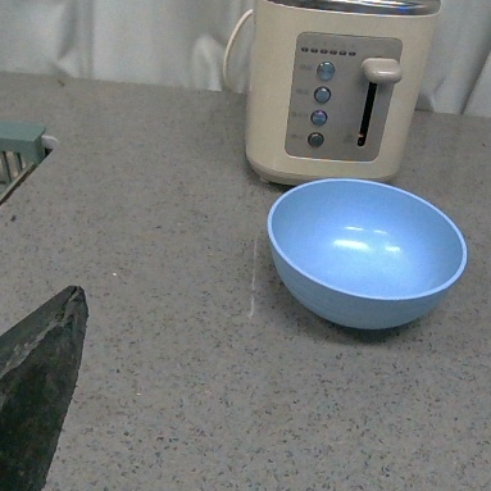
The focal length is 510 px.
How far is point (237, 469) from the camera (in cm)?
26.5
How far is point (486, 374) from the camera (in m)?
0.327
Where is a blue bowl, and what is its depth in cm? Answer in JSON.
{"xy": [364, 251], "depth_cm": 41.5}
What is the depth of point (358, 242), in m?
0.419
